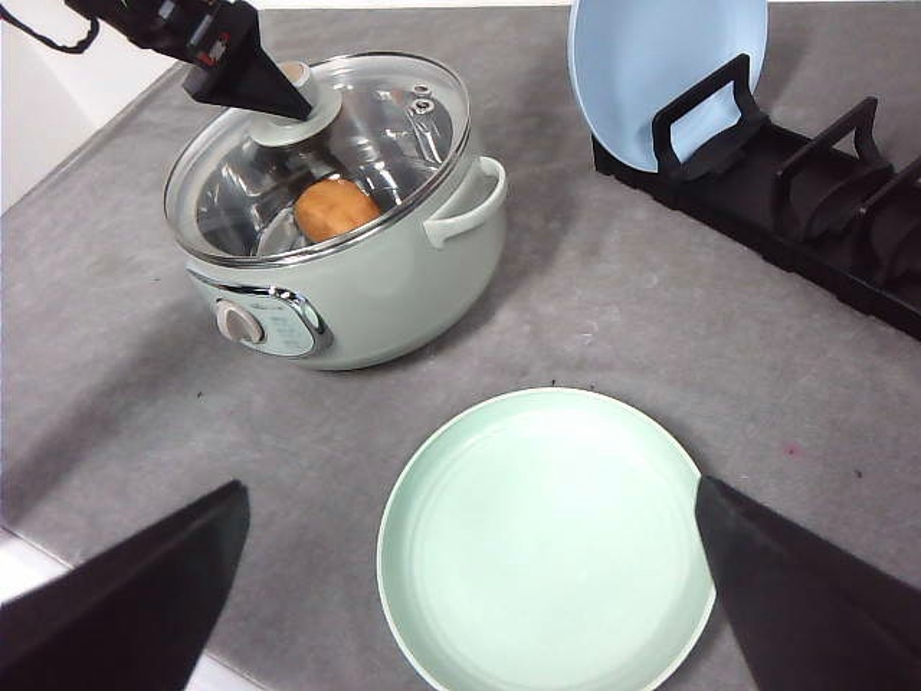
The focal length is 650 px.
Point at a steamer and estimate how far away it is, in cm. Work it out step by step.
Location: (361, 275)
Endpoints: (273, 67), (408, 352)
Span in the image = sqrt((408 - 273)^2 + (352 - 67)^2) = 315 px
Real span ≈ 21.6 cm
Depth = focal length * real span / span in the image = 650 * 21.6 / 315 = 44.6 cm
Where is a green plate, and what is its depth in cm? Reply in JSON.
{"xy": [547, 540], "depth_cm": 39.8}
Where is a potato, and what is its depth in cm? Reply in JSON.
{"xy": [338, 209], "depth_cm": 49.9}
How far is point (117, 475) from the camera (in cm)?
51.8
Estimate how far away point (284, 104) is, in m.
0.441
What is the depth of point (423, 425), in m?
0.479
